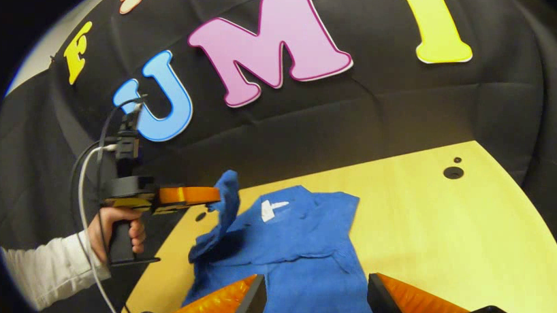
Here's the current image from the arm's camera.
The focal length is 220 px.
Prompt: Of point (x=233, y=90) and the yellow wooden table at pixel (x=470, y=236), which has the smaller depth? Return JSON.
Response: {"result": "yellow wooden table at pixel (x=470, y=236)"}

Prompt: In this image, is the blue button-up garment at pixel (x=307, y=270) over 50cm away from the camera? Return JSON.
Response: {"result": false}

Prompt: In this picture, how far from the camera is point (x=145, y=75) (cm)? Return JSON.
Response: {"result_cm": 58.5}

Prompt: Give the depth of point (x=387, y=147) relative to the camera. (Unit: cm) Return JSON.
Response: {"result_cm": 56.8}

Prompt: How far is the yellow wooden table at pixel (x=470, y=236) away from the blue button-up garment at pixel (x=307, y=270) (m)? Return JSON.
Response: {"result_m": 0.317}

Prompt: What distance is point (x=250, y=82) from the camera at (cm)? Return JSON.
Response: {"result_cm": 54.1}

